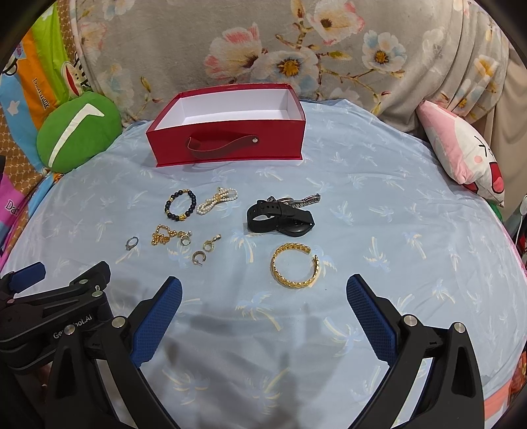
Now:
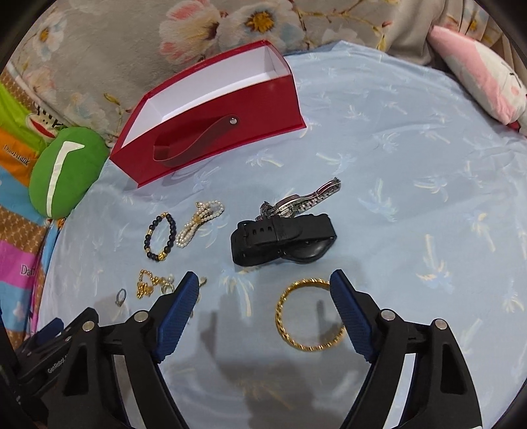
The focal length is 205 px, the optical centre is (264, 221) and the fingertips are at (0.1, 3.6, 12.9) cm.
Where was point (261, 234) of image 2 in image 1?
[272, 209]
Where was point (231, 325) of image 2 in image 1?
[237, 268]
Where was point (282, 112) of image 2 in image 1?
[289, 145]
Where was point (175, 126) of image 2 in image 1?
[210, 129]
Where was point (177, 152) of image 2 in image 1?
[207, 148]
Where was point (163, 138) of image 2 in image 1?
[198, 134]
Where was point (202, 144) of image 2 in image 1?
[227, 149]
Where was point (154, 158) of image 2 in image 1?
[189, 147]
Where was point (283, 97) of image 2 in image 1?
[294, 135]
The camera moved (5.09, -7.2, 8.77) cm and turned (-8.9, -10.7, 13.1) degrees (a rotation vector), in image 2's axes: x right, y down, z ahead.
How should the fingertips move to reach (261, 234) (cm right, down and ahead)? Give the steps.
In image 1: (272, 209)
Lens distortion: small
With the camera's turn undone = (272, 209) rotated by (8.9, 10.7, -13.1) degrees = (305, 170)
Parallax in y = 170 − 234 = -64 px
Pixels from centre = 170 − 221 = -51 px
Depth = (focal length × move down − pixels from centre × move ahead) ÷ parallax = (205 × (-7.2) − (-51) × 8.77) ÷ (-64) = (-1476 − (-447.27)) ÷ (-64) = -1028.73 ÷ (-64) = 16.1 cm
Right of the camera = (x − centre x) × depth ÷ focal length = (261 − 264) × 16.1 ÷ 205 = -0.2 cm
Down from the camera = (y − centre y) × depth ÷ focal length = (234 − 221) × 16.1 ÷ 205 = 1.0 cm
From the fingertips = (right, down, depth) − fingertips = (-0.2, 1.0, 16.1) − (0.1, 3.6, 12.9) = (-0.3, -2.6, 3.2) cm
Between the fingers? no
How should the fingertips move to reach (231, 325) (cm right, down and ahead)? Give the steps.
In image 1: (237, 268)
Lens distortion: too large to triangulate
Estimated depth ≈ 16.0 cm
Right of the camera ≈ -2.9 cm
Down from the camera ≈ 9.0 cm
From the fingertips = (right, down, depth) − fingertips = (-2.9, 9.0, 16.0) − (0.1, 3.6, 12.9) = (-3.0, 5.4, 3.1) cm
Between the fingers? no
